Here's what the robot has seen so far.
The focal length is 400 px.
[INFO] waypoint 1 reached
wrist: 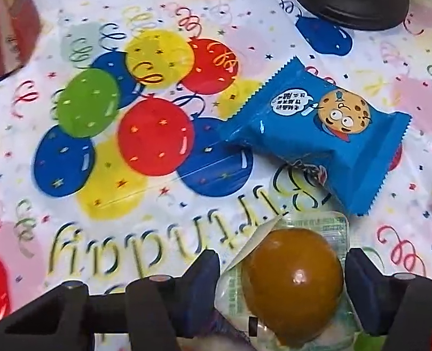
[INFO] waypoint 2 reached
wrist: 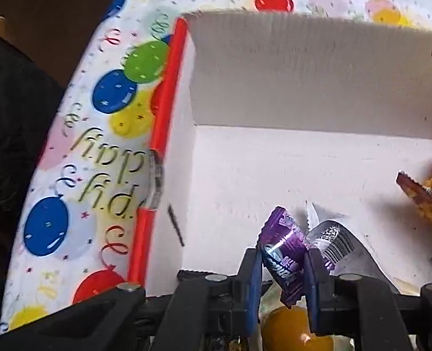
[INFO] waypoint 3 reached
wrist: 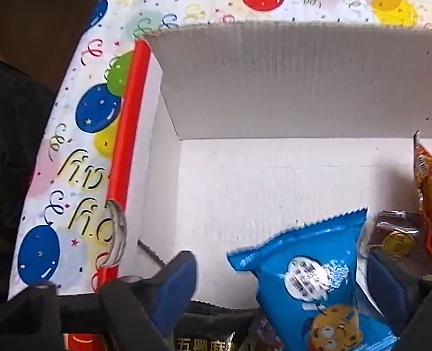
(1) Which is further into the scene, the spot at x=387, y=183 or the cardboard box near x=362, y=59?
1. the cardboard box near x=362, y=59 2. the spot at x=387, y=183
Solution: 2
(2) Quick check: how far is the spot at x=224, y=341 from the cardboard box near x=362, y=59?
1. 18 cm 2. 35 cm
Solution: 1
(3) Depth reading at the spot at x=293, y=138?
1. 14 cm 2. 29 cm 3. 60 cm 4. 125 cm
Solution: 2
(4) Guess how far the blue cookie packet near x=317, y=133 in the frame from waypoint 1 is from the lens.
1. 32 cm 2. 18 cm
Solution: 2
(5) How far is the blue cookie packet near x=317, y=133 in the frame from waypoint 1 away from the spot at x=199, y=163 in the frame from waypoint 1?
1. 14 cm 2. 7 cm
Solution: 2
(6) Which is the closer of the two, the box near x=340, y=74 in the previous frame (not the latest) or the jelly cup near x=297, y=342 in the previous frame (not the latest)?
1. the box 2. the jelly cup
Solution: 2
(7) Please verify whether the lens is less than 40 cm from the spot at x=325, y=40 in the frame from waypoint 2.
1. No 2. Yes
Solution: 2
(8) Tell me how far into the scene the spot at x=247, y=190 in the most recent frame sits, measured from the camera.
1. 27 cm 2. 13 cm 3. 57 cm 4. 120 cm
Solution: 1
